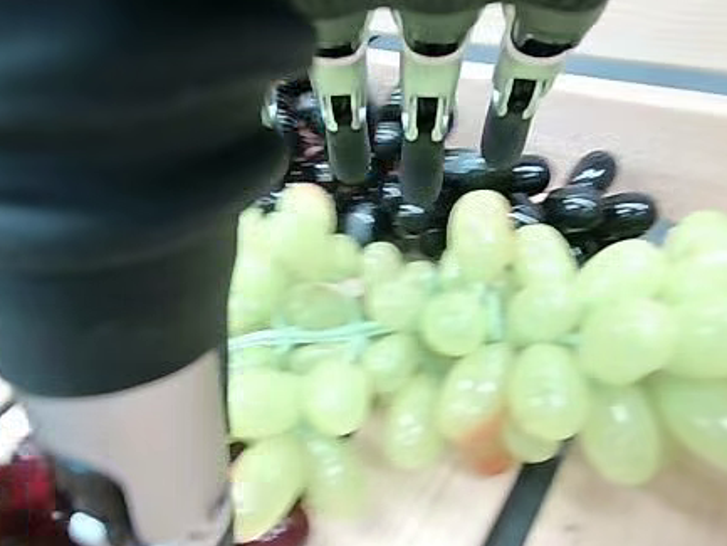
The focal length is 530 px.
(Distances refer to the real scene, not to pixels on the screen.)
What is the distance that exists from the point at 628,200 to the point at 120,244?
22.7 cm

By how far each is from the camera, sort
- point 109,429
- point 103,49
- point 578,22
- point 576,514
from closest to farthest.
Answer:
point 103,49, point 109,429, point 578,22, point 576,514

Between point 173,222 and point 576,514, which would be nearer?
point 173,222

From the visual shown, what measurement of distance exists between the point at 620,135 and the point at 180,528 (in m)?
0.261

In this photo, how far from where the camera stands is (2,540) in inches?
5.03

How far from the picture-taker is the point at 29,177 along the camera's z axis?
4.7 cm

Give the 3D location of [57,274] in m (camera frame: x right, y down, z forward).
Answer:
(-0.031, 0.000, 0.053)

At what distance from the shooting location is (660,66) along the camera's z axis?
24.0 cm

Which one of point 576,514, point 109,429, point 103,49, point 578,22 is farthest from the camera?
point 576,514

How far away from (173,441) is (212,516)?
2.1 centimetres

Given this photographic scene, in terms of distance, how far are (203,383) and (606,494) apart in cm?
16.1

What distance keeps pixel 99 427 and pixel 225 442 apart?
0.021m

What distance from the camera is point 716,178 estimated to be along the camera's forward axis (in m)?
0.248

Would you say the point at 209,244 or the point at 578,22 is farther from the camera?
the point at 578,22

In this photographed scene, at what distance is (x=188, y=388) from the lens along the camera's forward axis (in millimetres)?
69

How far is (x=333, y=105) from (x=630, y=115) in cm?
17.0

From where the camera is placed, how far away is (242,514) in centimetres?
15.9

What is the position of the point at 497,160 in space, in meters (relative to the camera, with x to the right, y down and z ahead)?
(0.044, -0.037, 0.176)

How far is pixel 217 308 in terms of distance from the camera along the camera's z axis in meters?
0.067

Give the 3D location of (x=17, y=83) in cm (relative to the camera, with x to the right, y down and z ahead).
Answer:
(-2.7, -1.5, 4.2)

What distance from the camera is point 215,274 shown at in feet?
0.209

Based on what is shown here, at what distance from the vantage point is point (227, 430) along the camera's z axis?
0.083 meters

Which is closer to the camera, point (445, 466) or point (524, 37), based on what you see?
point (524, 37)
